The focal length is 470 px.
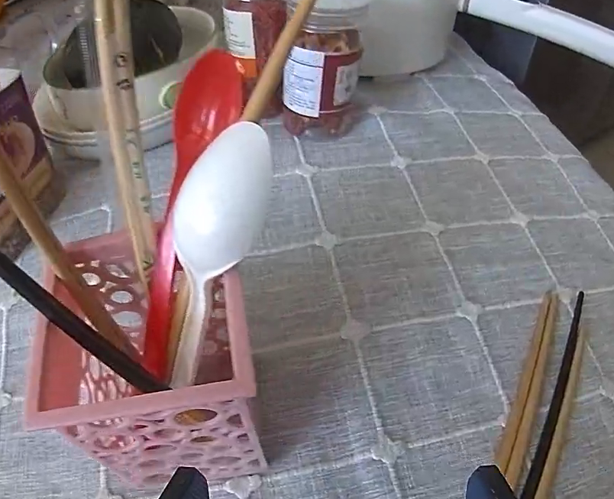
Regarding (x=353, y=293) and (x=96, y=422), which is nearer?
(x=96, y=422)

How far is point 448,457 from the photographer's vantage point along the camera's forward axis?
20.9cm

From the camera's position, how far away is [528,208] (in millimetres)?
335

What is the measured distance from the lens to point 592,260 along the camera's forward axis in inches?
11.86

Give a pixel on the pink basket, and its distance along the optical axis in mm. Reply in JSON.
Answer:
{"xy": [148, 403], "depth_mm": 129}

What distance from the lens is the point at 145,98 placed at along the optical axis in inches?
13.00

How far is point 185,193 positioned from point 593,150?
3.722 ft

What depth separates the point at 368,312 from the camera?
0.270 meters

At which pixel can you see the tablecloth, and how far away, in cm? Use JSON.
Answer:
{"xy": [392, 235], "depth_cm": 31.2}

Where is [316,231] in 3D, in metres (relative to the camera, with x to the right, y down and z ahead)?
(0.006, -0.012, 0.313)

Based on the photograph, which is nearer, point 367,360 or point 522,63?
point 367,360

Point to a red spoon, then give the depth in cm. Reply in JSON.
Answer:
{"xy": [194, 144], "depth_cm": 16.6}

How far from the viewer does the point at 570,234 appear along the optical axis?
0.318m

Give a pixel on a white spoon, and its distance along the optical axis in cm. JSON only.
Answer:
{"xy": [221, 212], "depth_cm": 14.7}

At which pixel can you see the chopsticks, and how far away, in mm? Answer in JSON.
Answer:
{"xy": [540, 464], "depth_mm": 199}

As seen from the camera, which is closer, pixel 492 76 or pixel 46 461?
pixel 46 461

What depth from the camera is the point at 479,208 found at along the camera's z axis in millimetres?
332

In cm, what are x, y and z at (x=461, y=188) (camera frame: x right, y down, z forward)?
(11.7, -5.0, 34.7)

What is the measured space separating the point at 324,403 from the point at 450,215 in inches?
6.71

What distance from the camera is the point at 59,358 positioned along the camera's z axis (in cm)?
15.1

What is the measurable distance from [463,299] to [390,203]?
0.092 m

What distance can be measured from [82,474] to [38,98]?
31.0cm
